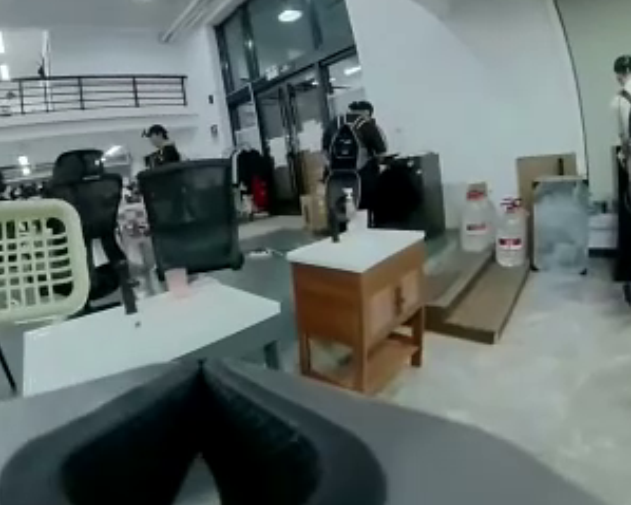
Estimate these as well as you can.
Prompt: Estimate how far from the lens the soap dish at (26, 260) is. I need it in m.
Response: It's roughly 0.16 m from the lens.

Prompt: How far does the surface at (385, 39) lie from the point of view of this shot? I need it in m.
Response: Maybe 3.66 m.

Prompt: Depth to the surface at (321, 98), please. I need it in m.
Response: 4.94 m.

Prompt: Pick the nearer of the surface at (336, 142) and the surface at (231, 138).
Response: the surface at (336, 142)

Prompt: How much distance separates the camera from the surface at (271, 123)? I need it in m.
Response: That's 5.73 m.

